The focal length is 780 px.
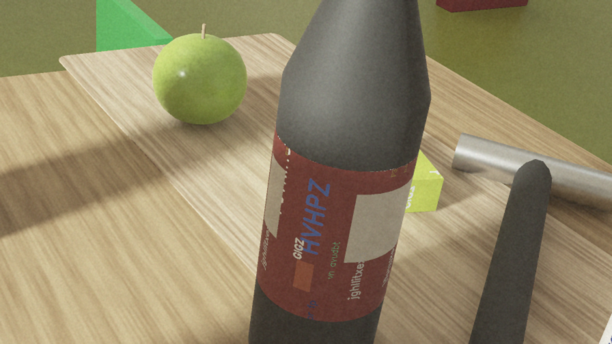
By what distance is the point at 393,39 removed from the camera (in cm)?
28.3

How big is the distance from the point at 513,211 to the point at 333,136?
21.4cm

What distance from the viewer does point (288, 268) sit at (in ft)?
1.074

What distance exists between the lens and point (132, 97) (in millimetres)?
584

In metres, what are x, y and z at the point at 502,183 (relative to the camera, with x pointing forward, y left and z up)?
(0.549, -0.138, -0.008)

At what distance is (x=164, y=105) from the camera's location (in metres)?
0.540

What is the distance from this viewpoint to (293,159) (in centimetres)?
30.5

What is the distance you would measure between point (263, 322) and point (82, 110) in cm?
27.3

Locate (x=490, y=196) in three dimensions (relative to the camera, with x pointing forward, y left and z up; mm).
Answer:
(529, -125, -16)

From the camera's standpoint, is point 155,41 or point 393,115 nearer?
point 393,115

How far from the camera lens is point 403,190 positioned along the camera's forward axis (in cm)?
31.5

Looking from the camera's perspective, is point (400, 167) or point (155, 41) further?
point (155, 41)

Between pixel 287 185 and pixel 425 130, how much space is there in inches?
12.29

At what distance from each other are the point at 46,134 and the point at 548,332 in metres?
0.338

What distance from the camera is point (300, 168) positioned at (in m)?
0.304

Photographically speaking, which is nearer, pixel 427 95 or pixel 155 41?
pixel 427 95

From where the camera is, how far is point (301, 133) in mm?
298

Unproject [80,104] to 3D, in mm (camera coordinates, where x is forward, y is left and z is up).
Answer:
(566, 163, 49)

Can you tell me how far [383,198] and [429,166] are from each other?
0.647 feet

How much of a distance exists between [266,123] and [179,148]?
0.076 metres

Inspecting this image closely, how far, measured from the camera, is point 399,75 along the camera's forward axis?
0.287 m
